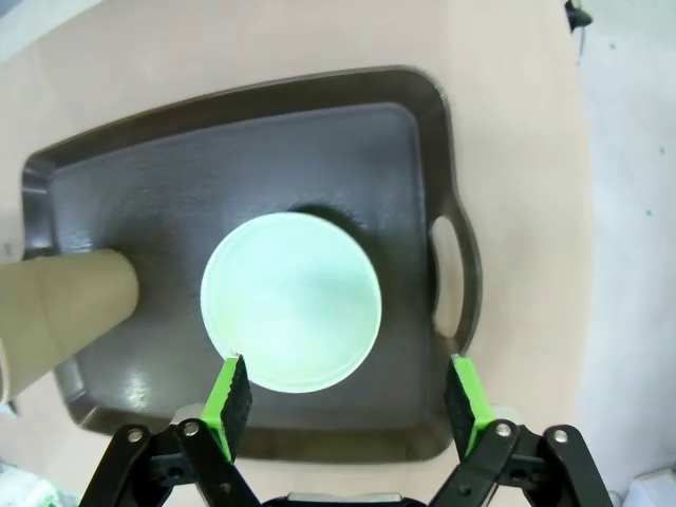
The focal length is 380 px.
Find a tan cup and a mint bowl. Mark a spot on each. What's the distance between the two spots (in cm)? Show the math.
Tan cup: at (63, 317), depth ≈ 20.0 cm
Mint bowl: at (289, 302), depth ≈ 24.5 cm
Difference across the image ≈ 14.5 cm
Depth difference = 24.5 - 20.0 = 4.5 cm
Distance = √(difference across the image² + depth difference²) = √(14.5² + 4.5²) = 15.2 cm
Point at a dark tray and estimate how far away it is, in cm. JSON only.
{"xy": [264, 157], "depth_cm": 27.4}
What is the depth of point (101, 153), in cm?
28.8
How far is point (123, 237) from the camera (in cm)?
29.9
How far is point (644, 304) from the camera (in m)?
1.105
